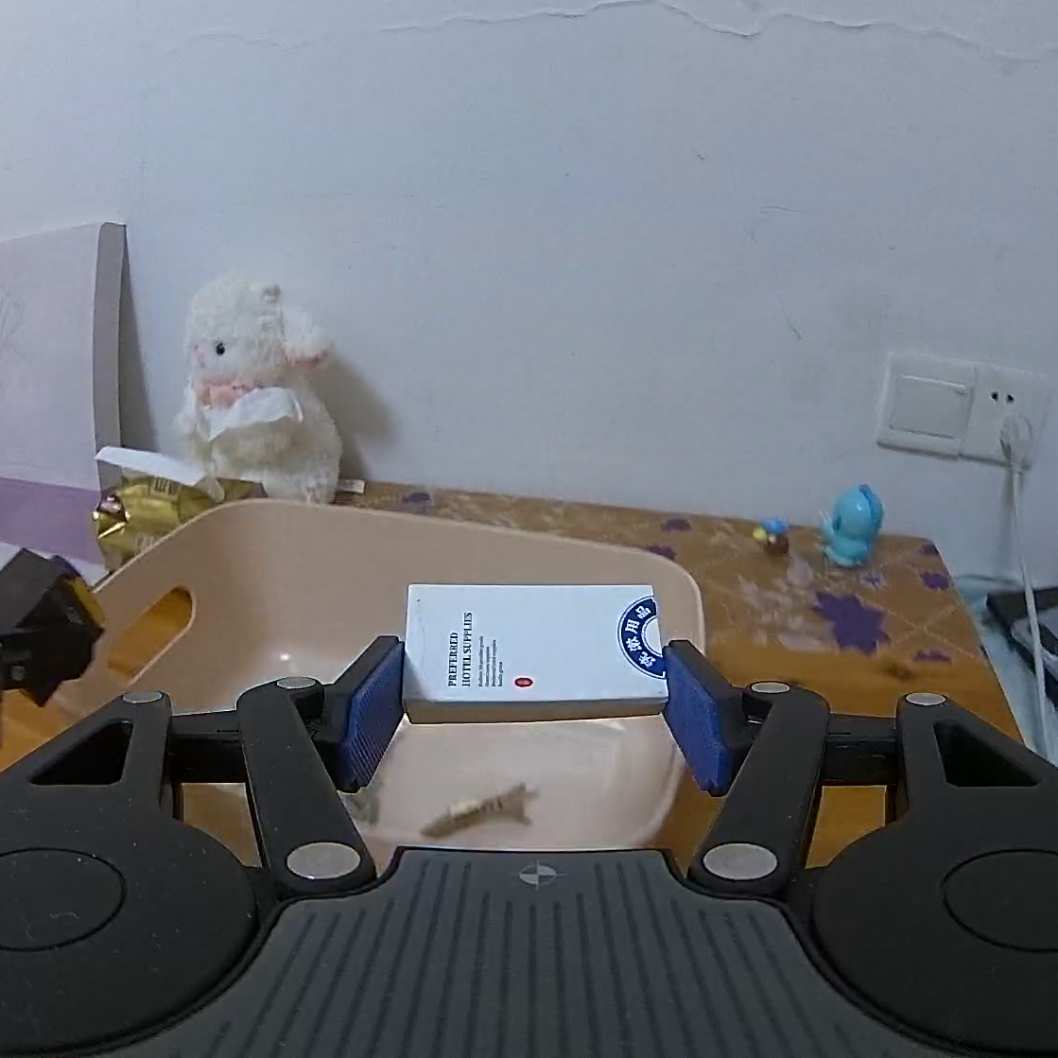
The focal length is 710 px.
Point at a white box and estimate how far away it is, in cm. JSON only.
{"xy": [485, 650], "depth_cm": 13.6}
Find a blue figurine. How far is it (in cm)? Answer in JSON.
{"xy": [853, 522], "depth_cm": 55.2}
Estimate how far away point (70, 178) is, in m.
0.632
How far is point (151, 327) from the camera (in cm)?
69.2
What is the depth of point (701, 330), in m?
0.589
